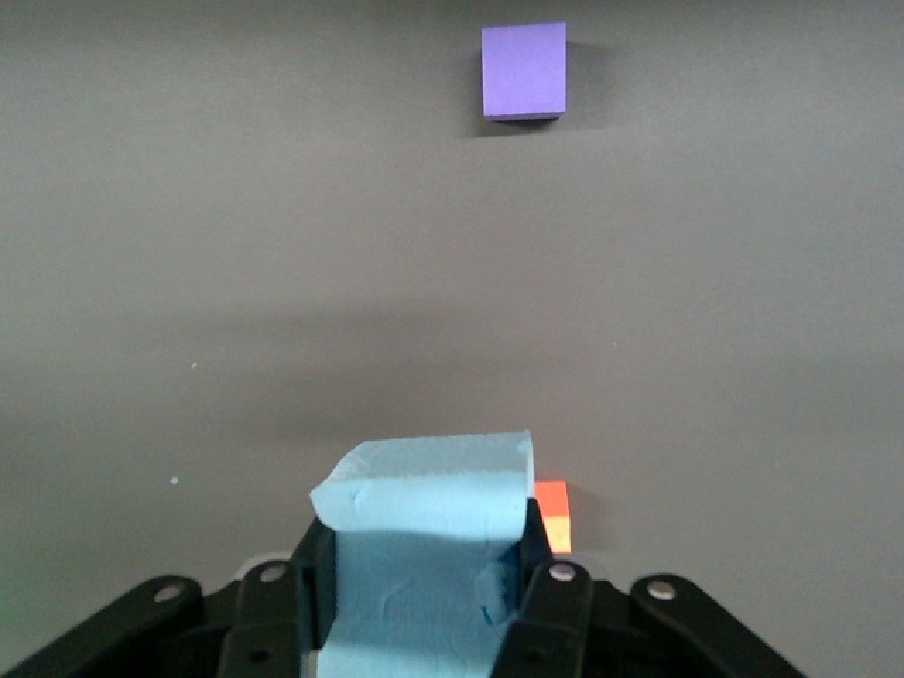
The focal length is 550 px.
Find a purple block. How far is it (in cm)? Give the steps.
Pixel: (523, 55)
Endpoints: (483, 71), (565, 71)
Apparent size = 565 − 483 = 82 px
Physical size ≈ 5.9 cm
Distance = focal length × physical size / apparent size = 550 × 5.9 / 82 = 39.6 cm
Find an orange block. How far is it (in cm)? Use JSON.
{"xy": [551, 493], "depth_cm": 54.6}
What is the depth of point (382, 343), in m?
0.54
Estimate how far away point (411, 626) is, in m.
0.14
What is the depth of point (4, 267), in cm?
56.2
